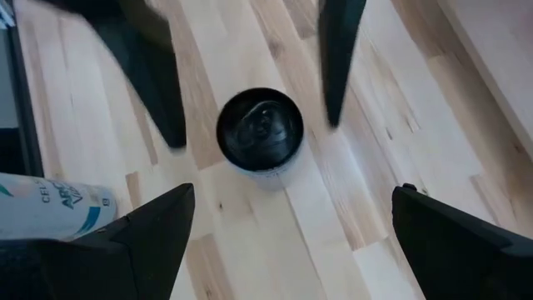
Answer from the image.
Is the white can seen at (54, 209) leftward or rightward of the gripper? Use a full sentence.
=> In this image, the white can seen at (54, 209) sits on the gripper's left.
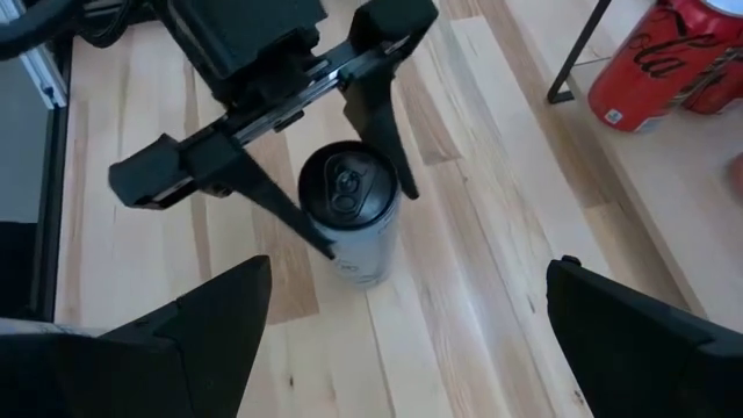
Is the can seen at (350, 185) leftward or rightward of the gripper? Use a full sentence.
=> In this image, the can seen at (350, 185) sits on the gripper's left.
